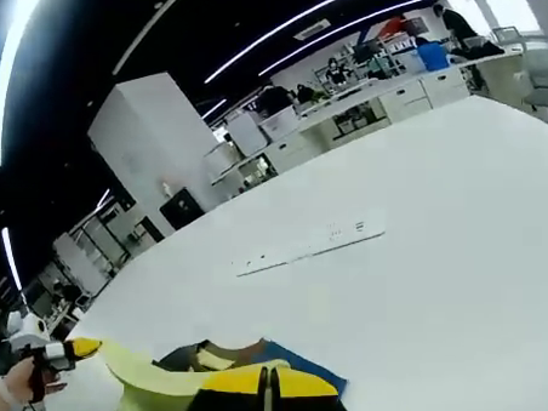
> Point (361,121) vs point (363,92), which is nearer the lens?
point (363,92)
> What's the range from the camera to point (463,217) in feet? No need to be exact. Just the number.
1
> Does the gap between the lens and point (411,335) exceed 0.3 feet?
Yep.
> Work out which of point (303,160) and point (358,341) is closer to the camera.
point (358,341)
> How far from the camera would you say point (130,244) is in feet? No need to be exact. Just the number.
18
> I'd like to know the distance between point (358,341) and point (361,121). Answer in feet. No need to be exact. Just the number.
15
